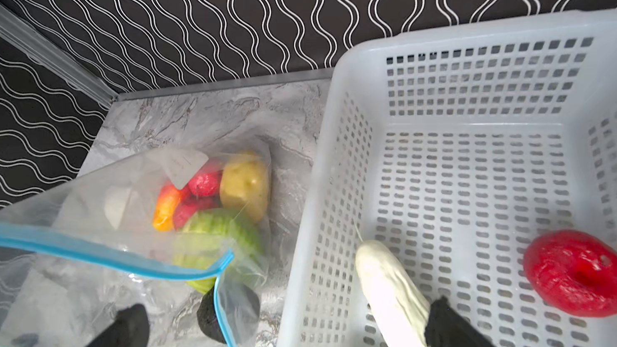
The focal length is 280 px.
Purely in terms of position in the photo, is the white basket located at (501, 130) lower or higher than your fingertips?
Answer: In the photo, the white basket located at (501, 130) appears higher than the fingertips.
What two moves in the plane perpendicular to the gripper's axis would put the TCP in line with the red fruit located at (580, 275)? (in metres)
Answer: Move the gripper 0.21 m right and 0.07 m down.
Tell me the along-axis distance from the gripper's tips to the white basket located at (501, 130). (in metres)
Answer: It's 0.22 m.
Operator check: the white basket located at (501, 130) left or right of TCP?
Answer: From what I can see, right.
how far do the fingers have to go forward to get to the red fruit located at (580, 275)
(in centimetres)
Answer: About 8 cm.
